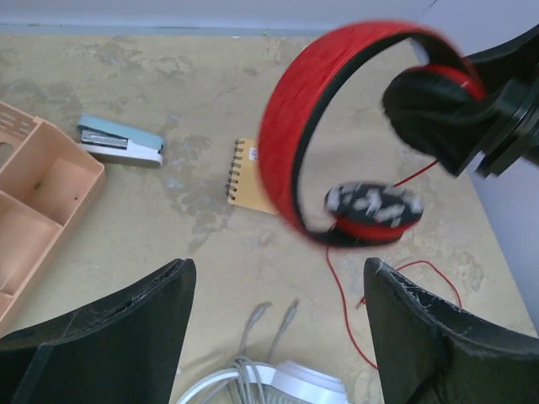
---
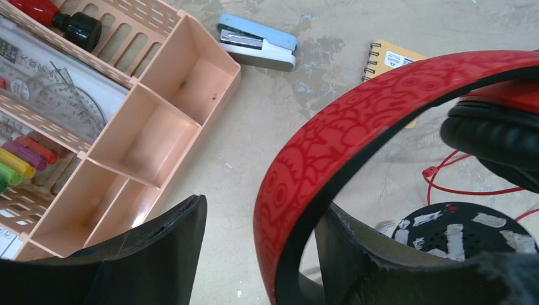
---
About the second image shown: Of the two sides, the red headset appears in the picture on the right.
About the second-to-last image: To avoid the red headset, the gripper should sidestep left.
